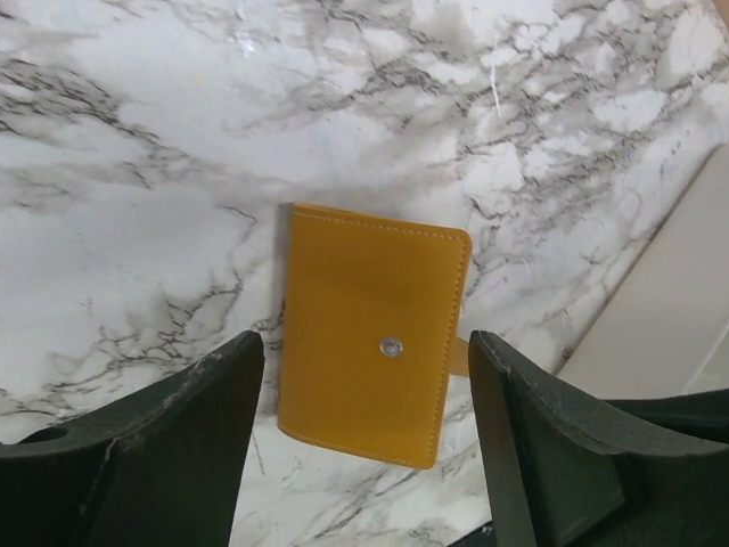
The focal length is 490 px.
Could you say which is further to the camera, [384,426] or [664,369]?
[664,369]

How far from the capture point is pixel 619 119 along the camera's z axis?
0.30 metres

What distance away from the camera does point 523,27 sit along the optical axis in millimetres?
246

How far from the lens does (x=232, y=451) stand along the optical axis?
119 millimetres

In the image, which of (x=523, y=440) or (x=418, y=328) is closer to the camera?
(x=523, y=440)

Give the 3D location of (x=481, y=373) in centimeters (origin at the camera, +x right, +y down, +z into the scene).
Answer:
(3.1, 2.7, 13.0)

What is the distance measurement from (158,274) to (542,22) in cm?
22.4

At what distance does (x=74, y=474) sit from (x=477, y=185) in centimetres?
23.3

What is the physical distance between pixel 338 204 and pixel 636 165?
0.23 metres

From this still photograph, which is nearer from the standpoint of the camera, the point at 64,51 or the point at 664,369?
the point at 64,51

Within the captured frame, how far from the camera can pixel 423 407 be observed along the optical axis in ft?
0.66

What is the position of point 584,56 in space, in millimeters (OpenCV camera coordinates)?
(126, -124, 274)

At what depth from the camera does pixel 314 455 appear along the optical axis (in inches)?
10.13

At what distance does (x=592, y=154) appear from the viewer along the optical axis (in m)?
0.30

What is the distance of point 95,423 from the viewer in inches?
3.19

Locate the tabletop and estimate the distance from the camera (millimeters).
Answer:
(76, 172), 170 millimeters

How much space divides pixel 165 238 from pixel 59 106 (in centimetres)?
5.4

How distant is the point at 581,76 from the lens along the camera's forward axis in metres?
0.28
